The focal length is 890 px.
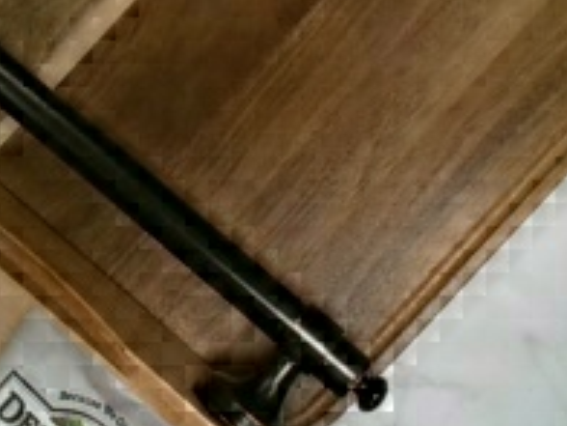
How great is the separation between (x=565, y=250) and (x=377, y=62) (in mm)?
136

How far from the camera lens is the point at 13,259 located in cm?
37.3

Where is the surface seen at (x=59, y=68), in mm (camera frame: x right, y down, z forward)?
(-118, -76, 465)

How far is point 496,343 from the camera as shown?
1.517 feet

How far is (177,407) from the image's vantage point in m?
0.359

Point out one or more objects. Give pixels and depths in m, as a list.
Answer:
- board [383, 94]: 0.451 m

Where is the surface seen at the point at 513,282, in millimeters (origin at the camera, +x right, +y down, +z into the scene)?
(117, 35, 462)

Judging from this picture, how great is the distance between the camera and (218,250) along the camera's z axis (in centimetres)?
38.5

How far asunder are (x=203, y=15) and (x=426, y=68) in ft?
0.388

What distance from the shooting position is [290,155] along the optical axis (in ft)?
1.492

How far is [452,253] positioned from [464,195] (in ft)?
0.096

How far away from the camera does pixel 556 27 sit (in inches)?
17.57

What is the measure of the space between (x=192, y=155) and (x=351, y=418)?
158 millimetres

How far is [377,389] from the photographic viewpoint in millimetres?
382

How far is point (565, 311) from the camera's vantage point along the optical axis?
0.462 m
